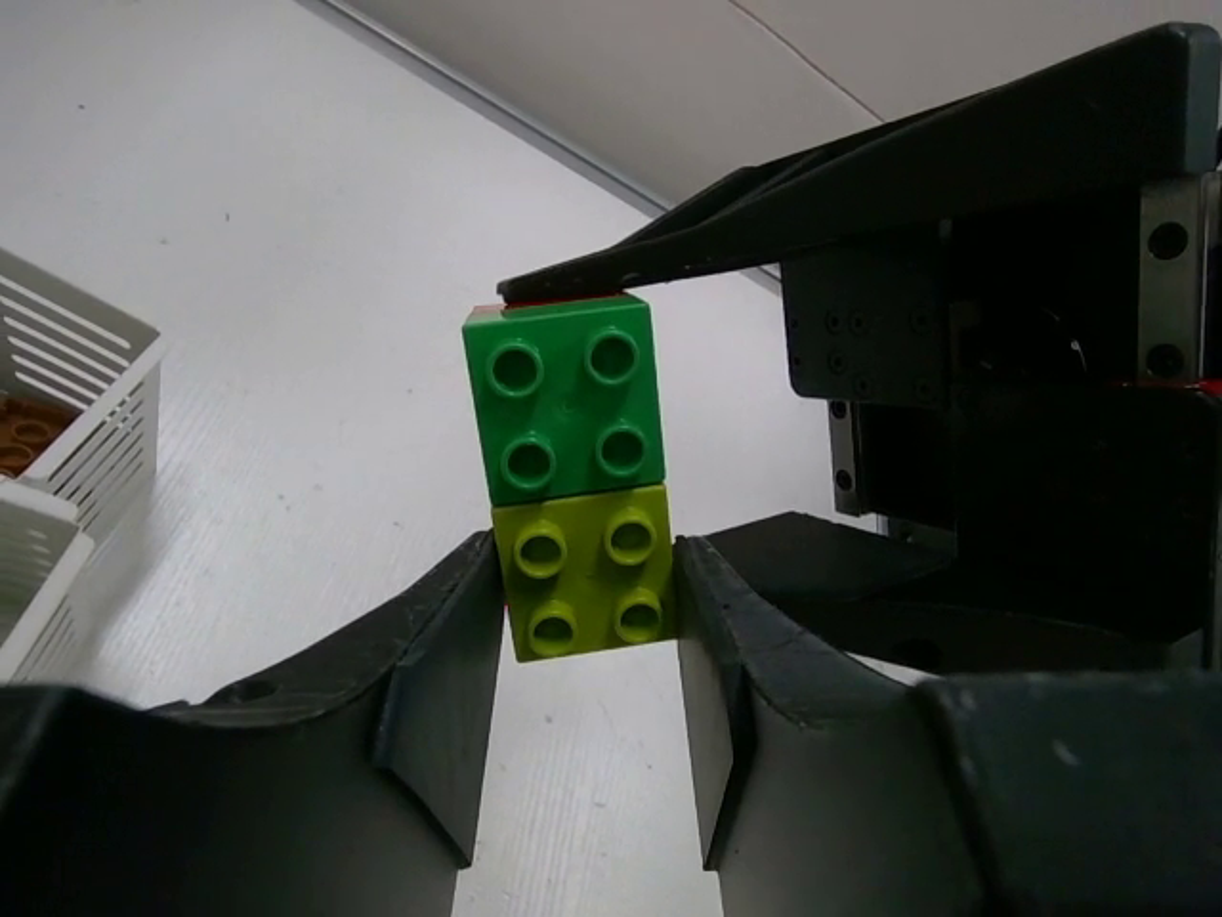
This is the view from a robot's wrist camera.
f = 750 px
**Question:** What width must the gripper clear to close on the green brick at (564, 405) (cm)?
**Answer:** ~3.1 cm.

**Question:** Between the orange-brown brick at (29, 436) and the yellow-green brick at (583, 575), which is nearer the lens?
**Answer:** The yellow-green brick.

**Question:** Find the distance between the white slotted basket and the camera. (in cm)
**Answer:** ~30.7 cm.

